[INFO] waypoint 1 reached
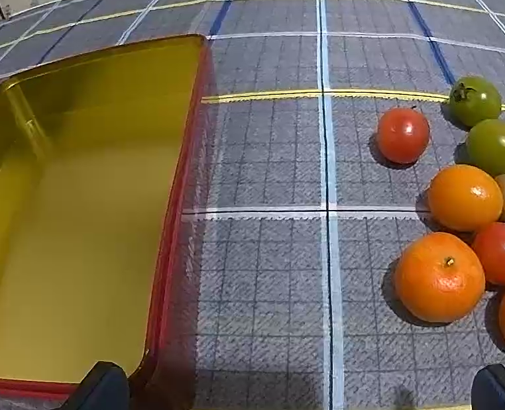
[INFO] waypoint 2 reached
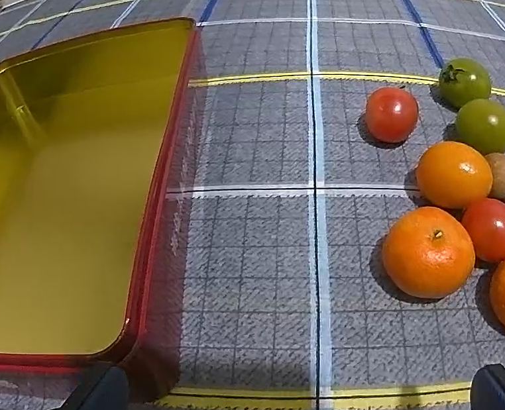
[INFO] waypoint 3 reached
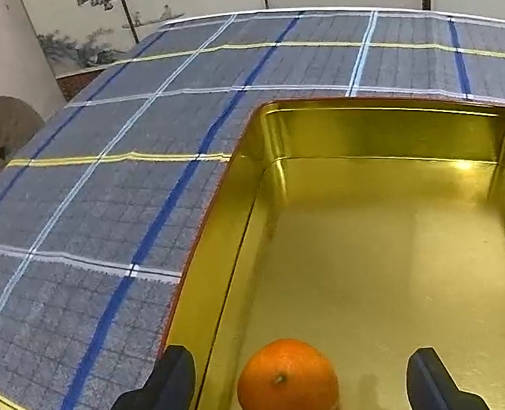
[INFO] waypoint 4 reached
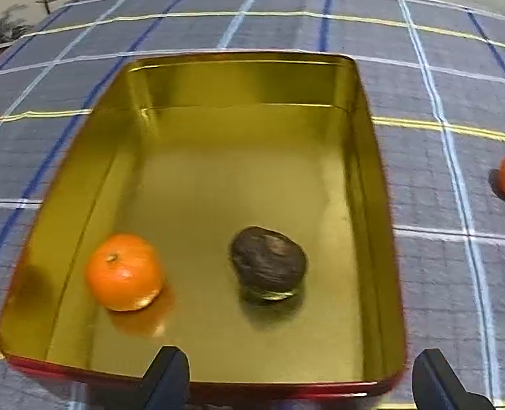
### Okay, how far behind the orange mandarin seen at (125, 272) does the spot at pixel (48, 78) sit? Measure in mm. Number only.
211

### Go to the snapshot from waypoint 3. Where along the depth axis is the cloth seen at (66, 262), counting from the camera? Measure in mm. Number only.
263

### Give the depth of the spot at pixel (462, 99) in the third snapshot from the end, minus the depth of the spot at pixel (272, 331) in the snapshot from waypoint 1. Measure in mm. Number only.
62

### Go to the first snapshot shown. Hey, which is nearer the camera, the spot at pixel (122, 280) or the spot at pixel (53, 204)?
spot at pixel (122, 280)

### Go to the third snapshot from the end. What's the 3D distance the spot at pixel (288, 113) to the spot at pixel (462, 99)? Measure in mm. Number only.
116

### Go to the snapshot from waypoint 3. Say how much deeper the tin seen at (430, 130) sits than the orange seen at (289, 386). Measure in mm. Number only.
102

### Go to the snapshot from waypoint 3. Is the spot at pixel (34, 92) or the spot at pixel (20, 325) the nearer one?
spot at pixel (20, 325)

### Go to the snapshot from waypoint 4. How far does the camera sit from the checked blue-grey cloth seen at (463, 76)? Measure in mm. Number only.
357

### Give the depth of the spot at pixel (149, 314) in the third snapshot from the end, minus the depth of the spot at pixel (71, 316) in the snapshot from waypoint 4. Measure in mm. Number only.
-76

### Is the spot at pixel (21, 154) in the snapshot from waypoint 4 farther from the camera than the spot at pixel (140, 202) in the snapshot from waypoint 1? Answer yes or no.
yes

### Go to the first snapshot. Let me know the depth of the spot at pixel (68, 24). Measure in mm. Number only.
471

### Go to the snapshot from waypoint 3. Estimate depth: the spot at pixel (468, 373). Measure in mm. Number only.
154

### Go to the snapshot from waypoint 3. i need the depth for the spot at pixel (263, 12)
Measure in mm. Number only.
566

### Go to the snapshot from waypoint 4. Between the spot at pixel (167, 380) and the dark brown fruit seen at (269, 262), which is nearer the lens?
spot at pixel (167, 380)

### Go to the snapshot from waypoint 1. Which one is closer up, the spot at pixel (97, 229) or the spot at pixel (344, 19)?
spot at pixel (97, 229)

